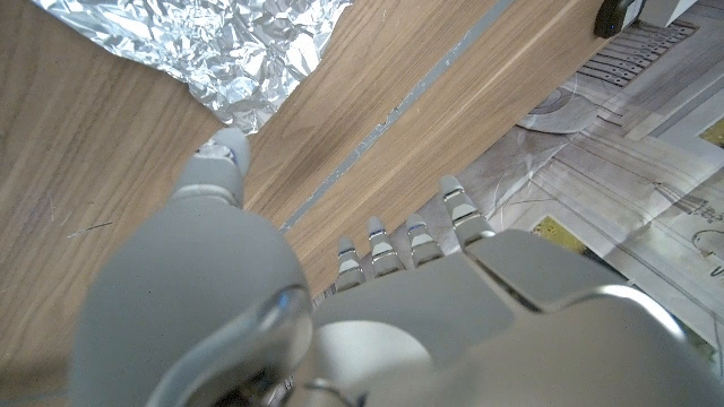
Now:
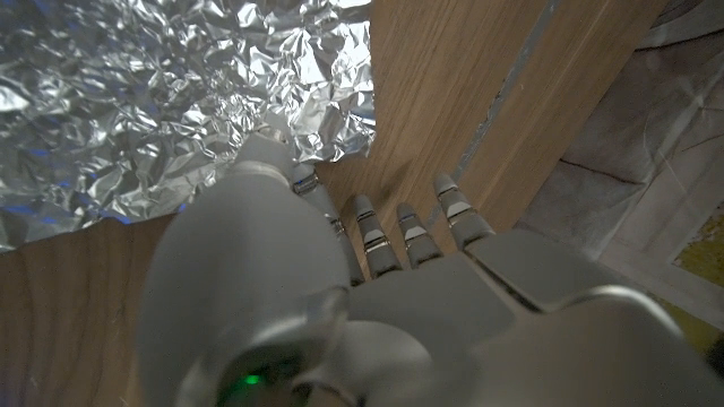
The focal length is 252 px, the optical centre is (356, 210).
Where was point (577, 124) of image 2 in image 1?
[465, 161]
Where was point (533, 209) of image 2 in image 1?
[419, 214]
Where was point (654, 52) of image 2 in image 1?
[524, 131]
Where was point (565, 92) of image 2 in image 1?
[455, 130]
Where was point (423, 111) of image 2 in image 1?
[329, 92]
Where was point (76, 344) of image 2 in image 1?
out of view
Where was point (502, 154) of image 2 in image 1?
[397, 157]
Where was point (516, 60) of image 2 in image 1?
[415, 88]
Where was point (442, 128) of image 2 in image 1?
[345, 113]
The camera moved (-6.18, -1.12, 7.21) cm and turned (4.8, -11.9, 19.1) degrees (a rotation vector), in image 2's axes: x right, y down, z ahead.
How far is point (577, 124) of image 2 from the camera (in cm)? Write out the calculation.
In image 1: (465, 161)
Lens distortion: small, but non-square pixels can throw off triangulation
Depth ≈ 40.0 cm
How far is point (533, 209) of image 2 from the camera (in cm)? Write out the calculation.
In image 1: (419, 214)
Lens distortion: small
Without the rotation = (419, 214) rotated by (-4.8, 11.9, -19.1) degrees = (479, 204)
Shift in x = 479 - 533 = -54 px
Pixels from centre = 479 - 356 = 123 px
Depth = (focal length * move right - pixels from centre * move ahead) / shift = (252 * (-6.18) - 123 * 7.21) / (-54) = (-1557.36 - 886.83) / (-54) = -2444.19 / (-54) = 45.3 cm
